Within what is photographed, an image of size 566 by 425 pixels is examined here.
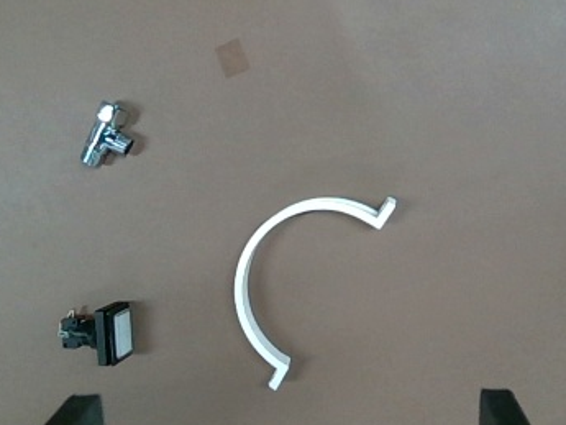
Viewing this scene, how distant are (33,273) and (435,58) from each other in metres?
0.415

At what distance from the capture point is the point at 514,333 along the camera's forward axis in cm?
56.4

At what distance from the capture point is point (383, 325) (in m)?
0.577

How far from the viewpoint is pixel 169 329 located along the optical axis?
601mm

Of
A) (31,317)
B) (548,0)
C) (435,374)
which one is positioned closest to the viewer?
(548,0)

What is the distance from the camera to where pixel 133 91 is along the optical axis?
579mm

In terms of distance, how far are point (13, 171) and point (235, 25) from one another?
0.800 ft

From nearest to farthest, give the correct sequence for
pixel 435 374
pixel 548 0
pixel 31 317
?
pixel 548 0 → pixel 435 374 → pixel 31 317

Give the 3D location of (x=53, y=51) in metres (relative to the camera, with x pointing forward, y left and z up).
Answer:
(0.583, 0.207, 0.146)

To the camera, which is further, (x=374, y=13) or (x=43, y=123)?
(x=43, y=123)

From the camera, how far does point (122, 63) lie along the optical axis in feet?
1.893

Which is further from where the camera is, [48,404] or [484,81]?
[48,404]

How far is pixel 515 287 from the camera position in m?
0.559

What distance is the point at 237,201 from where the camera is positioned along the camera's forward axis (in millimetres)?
580

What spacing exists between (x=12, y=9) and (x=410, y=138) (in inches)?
14.92

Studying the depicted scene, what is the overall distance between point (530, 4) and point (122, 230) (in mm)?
417

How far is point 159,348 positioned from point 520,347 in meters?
0.328

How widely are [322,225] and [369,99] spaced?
12.0cm

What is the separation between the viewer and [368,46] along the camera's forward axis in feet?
1.800

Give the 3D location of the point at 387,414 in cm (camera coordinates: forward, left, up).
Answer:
(58.6, -9.6, -18.3)

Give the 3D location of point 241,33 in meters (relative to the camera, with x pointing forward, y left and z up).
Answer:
(0.561, 0.036, 0.159)

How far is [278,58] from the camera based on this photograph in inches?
22.03

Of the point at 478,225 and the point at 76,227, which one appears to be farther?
the point at 76,227
